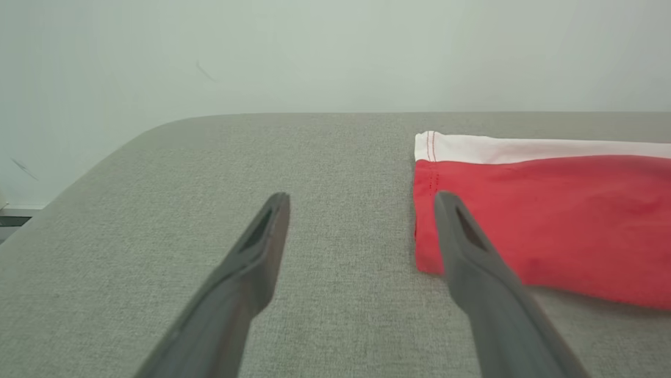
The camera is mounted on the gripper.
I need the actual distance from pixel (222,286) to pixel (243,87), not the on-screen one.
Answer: 0.623 metres
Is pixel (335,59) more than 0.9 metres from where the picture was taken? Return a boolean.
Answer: false
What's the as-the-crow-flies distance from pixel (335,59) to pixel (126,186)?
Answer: 0.390 metres
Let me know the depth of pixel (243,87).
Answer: 0.650 metres
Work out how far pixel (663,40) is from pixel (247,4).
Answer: 0.674 metres
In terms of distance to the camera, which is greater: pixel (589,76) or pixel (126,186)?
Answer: pixel (589,76)
